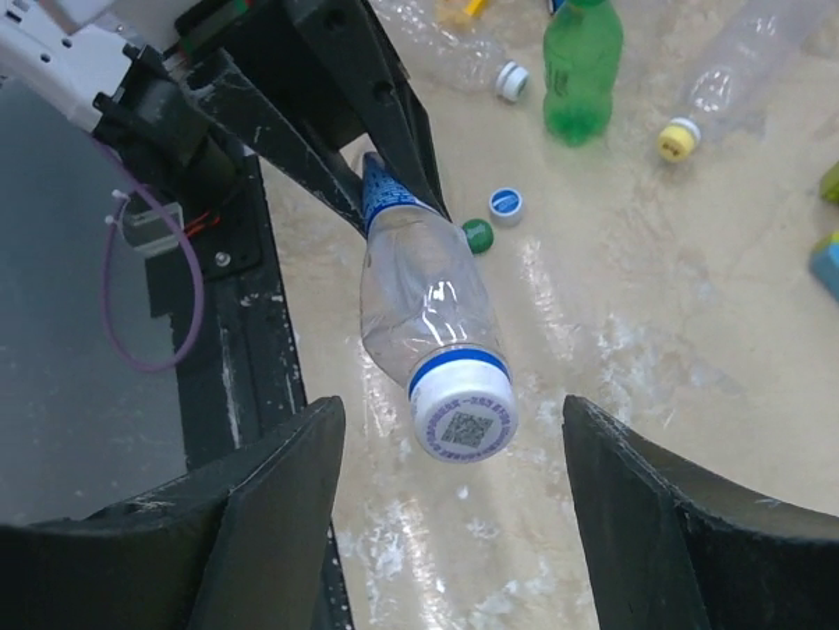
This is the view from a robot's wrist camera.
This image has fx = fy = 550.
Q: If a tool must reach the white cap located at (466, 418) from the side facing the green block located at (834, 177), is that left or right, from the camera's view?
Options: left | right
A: right
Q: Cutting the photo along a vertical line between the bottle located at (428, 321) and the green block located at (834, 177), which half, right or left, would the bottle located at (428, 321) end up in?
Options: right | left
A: left
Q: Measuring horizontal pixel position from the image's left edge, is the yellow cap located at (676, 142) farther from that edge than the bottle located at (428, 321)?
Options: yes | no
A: yes
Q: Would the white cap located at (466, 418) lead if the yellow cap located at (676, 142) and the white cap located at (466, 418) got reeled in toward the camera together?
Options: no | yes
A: yes
